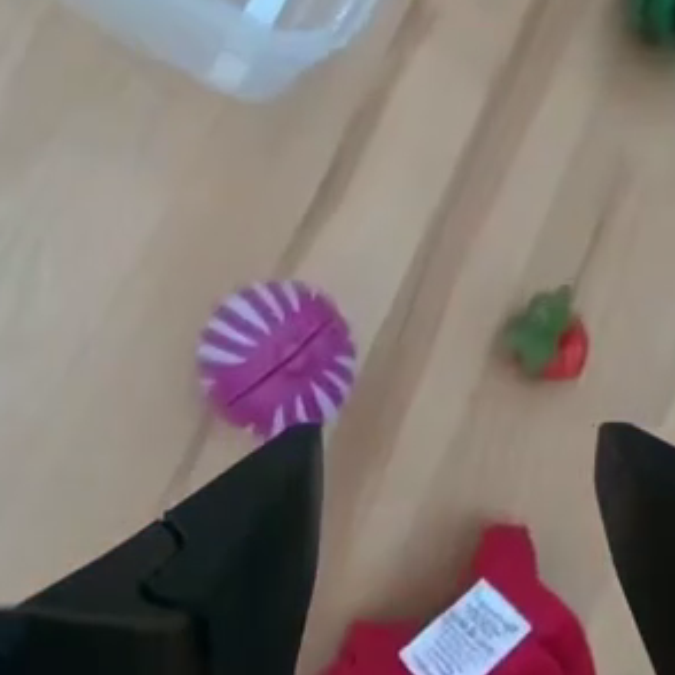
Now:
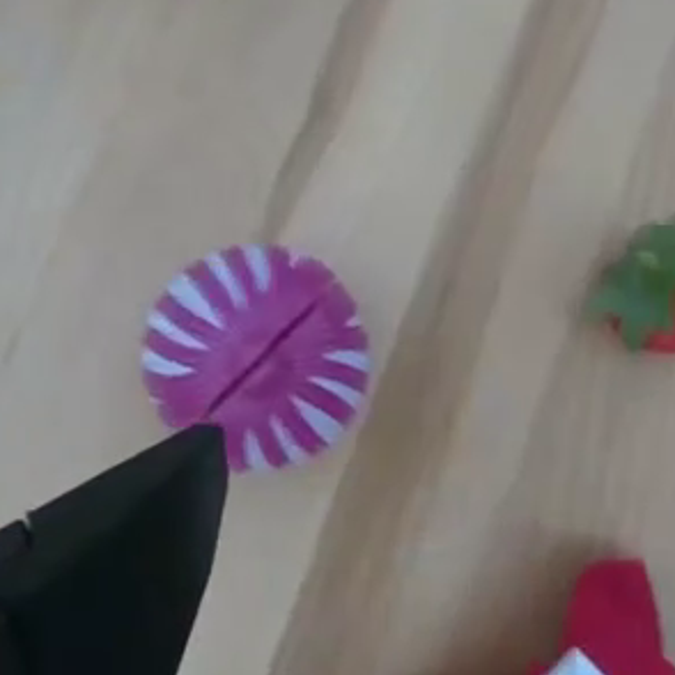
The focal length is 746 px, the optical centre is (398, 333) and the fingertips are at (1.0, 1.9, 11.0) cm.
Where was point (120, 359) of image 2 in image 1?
[177, 352]
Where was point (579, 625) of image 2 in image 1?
[482, 567]
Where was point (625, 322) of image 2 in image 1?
[524, 357]
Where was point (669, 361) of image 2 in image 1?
[552, 387]
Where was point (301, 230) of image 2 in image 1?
[307, 274]
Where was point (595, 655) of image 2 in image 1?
[494, 585]
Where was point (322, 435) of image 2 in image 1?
[323, 411]
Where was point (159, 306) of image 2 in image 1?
[218, 315]
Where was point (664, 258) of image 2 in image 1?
[552, 315]
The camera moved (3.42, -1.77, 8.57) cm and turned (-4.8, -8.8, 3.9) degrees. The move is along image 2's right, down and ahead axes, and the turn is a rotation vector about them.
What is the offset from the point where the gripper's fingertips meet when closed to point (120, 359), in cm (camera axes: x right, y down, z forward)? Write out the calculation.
Match in image 1: (177, 352)
Lens distortion: small
Corrected for the turn = (177, 352) rotated by (4.8, 8.8, -3.9) degrees = (297, 300)
Disparity in x = 297 − 120 = 177 px
Pixels from centre = 297 − 398 = -101 px
Depth = (focal length × move right − pixels from centre × move ahead) / disparity = (746 × 3.42 − (-101) × 8.57) / 177 = (2551.32 − (-865.57)) / 177 = 3416.89 / 177 = 19.3 cm
Right of the camera = (x − centre x) × depth / focal length = (120 − 398) × 19.3 / 746 = -7.2 cm
Down from the camera = (y − centre y) × depth / focal length = (359 − 333) × 19.3 / 746 = 0.7 cm
Offset = (right, down, depth) − fingertips = (-7.2, 0.7, 19.3) − (1.0, 1.9, 11.0) = (-8.2, -1.2, 8.3) cm
Between the fingers? no
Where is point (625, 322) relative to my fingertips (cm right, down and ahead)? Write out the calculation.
Match in image 1: (524, 357)
Lens distortion: small
Corrected for the turn = (524, 357) rotated by (4.8, 8.8, -3.9) degrees = (645, 281)
Disparity in y = 281 − 322 = -41 px
Pixels from centre = 281 − 333 = -52 px
Depth = (focal length × move down − pixels from centre × move ahead) / disparity = (746 × (-1.77) − (-52) × 8.57) / (-41) = (-1320.42 − (-445.64)) / (-41) = -874.78 / (-41) = 21.3 cm
Right of the camera = (x − centre x) × depth / focal length = (625 − 398) × 21.3 / 746 = 6.5 cm
Down from the camera = (y − centre y) × depth / focal length = (322 − 333) × 21.3 / 746 = -0.3 cm
Offset = (right, down, depth) − fingertips = (6.5, -0.3, 21.3) − (1.0, 1.9, 11.0) = (5.5, -2.2, 10.3) cm
Between the fingers? no
